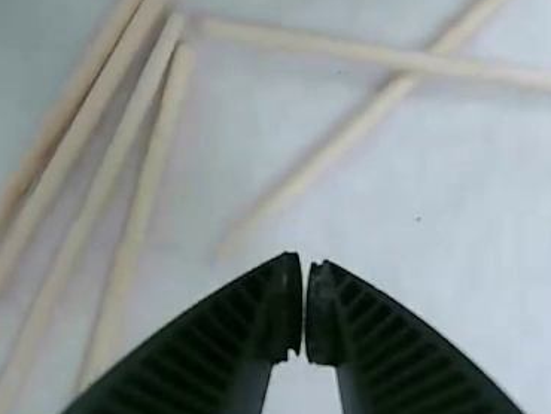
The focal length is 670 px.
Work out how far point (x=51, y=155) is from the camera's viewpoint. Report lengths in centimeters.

18.9 cm

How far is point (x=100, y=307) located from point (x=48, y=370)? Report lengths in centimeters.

2.1 cm

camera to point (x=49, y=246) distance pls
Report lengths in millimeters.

187 mm

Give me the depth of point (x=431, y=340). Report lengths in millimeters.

104 mm

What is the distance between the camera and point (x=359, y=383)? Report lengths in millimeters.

97 mm

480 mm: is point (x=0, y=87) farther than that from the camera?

no

